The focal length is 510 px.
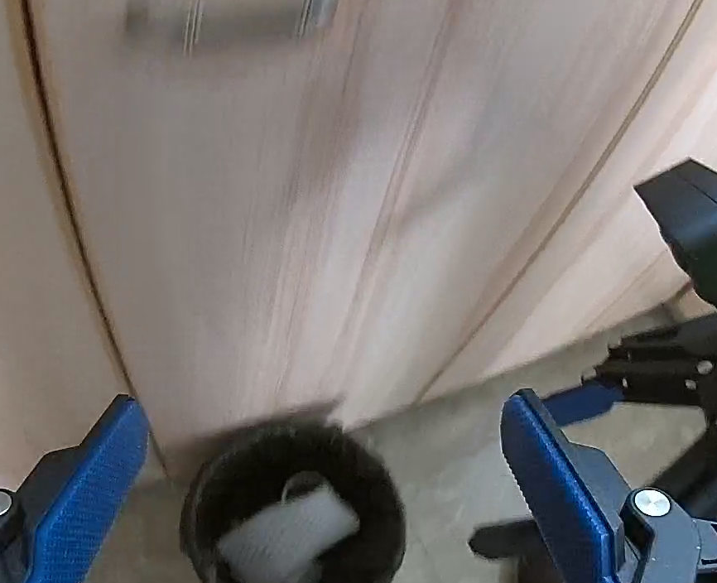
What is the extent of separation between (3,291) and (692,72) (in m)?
0.45

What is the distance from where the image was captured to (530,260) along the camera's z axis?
0.43 metres

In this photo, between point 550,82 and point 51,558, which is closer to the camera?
point 51,558

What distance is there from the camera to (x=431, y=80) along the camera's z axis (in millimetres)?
210

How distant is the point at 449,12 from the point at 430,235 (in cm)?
16.4

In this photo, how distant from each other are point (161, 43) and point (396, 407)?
1.928 ft

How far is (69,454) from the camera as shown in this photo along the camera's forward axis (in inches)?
3.29

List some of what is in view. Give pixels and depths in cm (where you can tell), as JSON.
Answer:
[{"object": "white foam net sleeve", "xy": [286, 531]}, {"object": "metal handle", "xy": [233, 15], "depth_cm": 14.7}]

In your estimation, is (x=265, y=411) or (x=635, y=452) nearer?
(x=265, y=411)

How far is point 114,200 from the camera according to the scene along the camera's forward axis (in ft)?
0.64

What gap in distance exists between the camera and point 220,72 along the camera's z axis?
16.5cm

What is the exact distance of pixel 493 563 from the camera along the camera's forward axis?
666 millimetres

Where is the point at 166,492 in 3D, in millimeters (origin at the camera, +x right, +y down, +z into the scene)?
(-257, 277, 623)

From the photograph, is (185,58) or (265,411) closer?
(185,58)

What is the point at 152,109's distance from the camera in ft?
0.55

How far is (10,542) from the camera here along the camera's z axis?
0.200ft

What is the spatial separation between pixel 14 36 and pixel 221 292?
0.19m

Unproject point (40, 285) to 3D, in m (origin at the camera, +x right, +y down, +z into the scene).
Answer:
(-0.154, -0.002, 0.214)
